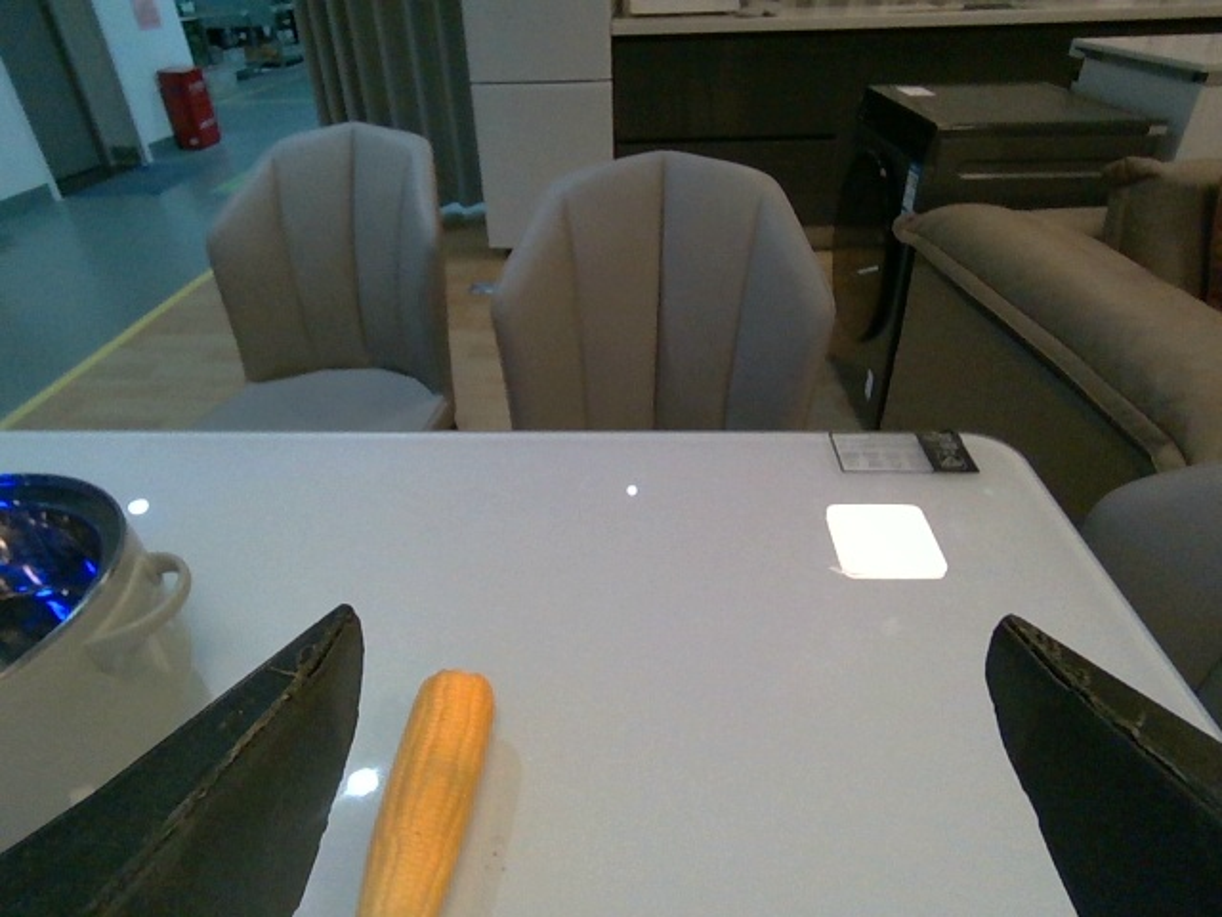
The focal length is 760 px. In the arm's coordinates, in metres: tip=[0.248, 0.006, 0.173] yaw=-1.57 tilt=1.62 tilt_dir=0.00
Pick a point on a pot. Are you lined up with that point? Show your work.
Pot: pixel (96, 644)
Going straight down, the gripper lands: below the picture
Gap right in the picture ≈ -0.286 m
Gap up in the picture ≈ 0.231 m
Picture right, in the arm's axes = (cos(yaw), sin(yaw)) = (cos(-1.57), sin(-1.57)) = (0.001, -1.000)
Picture up, in the arm's axes = (-sin(yaw), cos(yaw)) = (1.000, 0.001)
Move = gap right * picture right + gap up * picture up = -0.286 * (0.001, -1.000) + 0.231 * (1.000, 0.001) = (0.231, 0.286) m
New position = tip + move = (0.248, 0.006) + (0.231, 0.286) = (0.479, 0.292) m
Length of the move = sqrt(0.231^2 + 0.286^2) = 0.368 m
Lined up (within 0.02 m)? 0.368 >= 0.02, so no
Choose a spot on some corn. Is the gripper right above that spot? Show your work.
Corn: pixel (440, 759)
Going straight down, the gripper lands: below the picture
Gap right in the picture ≈ -0.112 m
Gap up in the picture ≈ 0.220 m
Picture right, in the arm's axes = (cos(yaw), sin(yaw)) = (cos(-1.57), sin(-1.57)) = (0.001, -1.000)
Picture up, in the arm's axes = (-sin(yaw), cos(yaw)) = (1.000, 0.001)
Move = gap right * picture right + gap up * picture up = -0.112 * (0.001, -1.000) + 0.220 * (1.000, 0.001) = (0.220, 0.112) m
New position = tip + move = (0.248, 0.006) + (0.220, 0.112) = (0.468, 0.118) m
Length of the move = sqrt(0.220^2 + 0.112^2) = 0.247 m
Lined up (within 0.02 m)? 0.247 >= 0.02, so no
